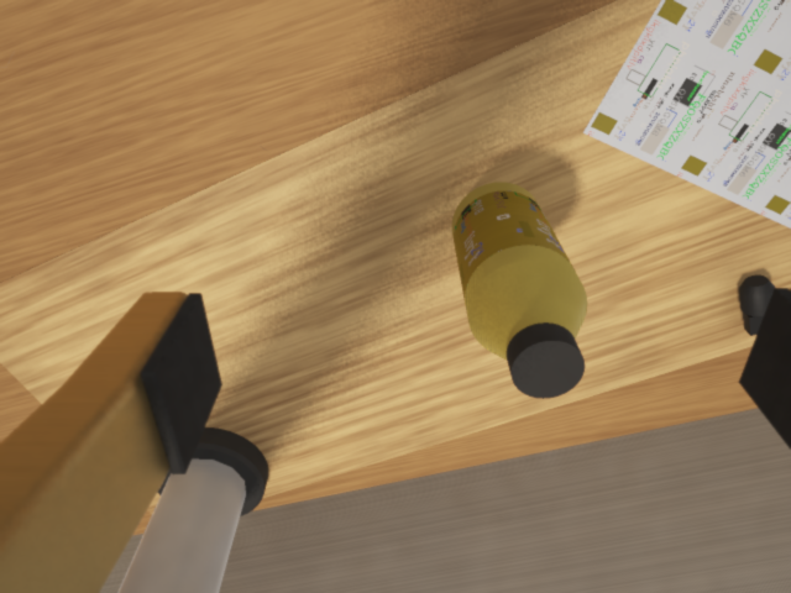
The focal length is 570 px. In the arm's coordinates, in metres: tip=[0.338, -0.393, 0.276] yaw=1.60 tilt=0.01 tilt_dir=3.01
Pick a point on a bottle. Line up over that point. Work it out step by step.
Bottle: at (519, 288)
Going straight down, the gripper lands at: (429, 88)
Offset right in the image ≈ 0.035 m
Offset up in the image ≈ -0.062 m
Image right, in the arm's axes = (cos(yaw), sin(yaw)) = (cos(1.60), sin(1.60)) = (-0.029, 1.000)
Image up, in the arm's axes = (-sin(yaw), cos(yaw)) = (-1.000, -0.029)
Move = offset right * image right + offset up * image up = 0.035 * (-0.029, 1.000) + (-0.062) * (-1.000, -0.029) = (0.061, 0.037) m
Goal = tip + move = (0.338, -0.393) + (0.061, 0.037) = (0.399, -0.356) m
Length of the move = sqrt(0.061^2 + 0.037^2) = 0.071 m
Already lined up (within 0.02 m)? 0.071 >= 0.02, so no
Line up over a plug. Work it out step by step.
Plug: at (754, 302)
Going straight down, the gripper lands at: (429, 88)
Offset right in the image ≈ 0.209 m
Offset up in the image ≈ -0.130 m
Image right, in the arm's axes = (cos(yaw), sin(yaw)) = (cos(1.60), sin(1.60)) = (-0.029, 1.000)
Image up, in the arm's axes = (-sin(yaw), cos(yaw)) = (-1.000, -0.029)
Move = offset right * image right + offset up * image up = 0.209 * (-0.029, 1.000) + (-0.130) * (-1.000, -0.029) = (0.124, 0.213) m
Goal = tip + move = (0.338, -0.393) + (0.124, 0.213) = (0.462, -0.180) m
Length of the move = sqrt(0.124^2 + 0.213^2) = 0.246 m
Already lined up (within 0.02 m)? 0.246 >= 0.02, so no
